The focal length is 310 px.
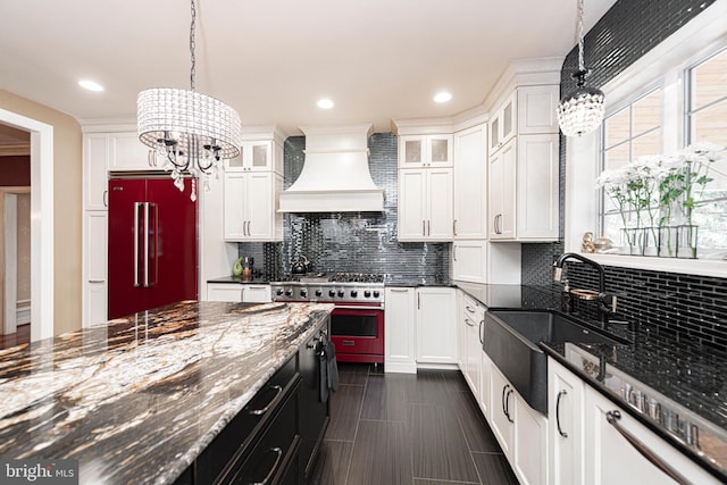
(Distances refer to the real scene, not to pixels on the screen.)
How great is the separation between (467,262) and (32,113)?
4658 mm

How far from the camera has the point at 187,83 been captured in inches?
109

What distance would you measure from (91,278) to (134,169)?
53.4 inches

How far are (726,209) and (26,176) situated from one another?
24.2ft

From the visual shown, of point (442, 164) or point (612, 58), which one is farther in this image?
point (442, 164)

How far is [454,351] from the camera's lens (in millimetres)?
3232

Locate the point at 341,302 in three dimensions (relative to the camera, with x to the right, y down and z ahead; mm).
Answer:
(-237, 644, 3330)

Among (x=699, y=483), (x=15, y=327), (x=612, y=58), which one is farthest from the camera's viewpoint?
(x=15, y=327)

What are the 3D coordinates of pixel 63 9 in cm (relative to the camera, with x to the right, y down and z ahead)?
(-182, -141, 188)

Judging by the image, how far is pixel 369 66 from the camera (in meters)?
2.46

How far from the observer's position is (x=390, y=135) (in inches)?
154

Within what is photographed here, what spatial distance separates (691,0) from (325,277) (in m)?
3.24

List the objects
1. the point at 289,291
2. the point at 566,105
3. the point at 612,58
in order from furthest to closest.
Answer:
the point at 289,291, the point at 612,58, the point at 566,105

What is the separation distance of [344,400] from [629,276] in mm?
2225

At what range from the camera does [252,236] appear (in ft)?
12.2

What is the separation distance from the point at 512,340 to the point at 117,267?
4050 millimetres

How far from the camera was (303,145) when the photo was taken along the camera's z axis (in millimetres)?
4059

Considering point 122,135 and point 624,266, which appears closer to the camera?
point 624,266

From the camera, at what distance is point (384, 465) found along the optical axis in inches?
74.8

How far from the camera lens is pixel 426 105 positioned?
3.13 m

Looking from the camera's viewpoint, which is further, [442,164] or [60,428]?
[442,164]

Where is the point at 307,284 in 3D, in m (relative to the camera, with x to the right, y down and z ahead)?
(-0.61, 0.46, 3.39)

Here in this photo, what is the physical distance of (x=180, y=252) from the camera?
3.52 meters
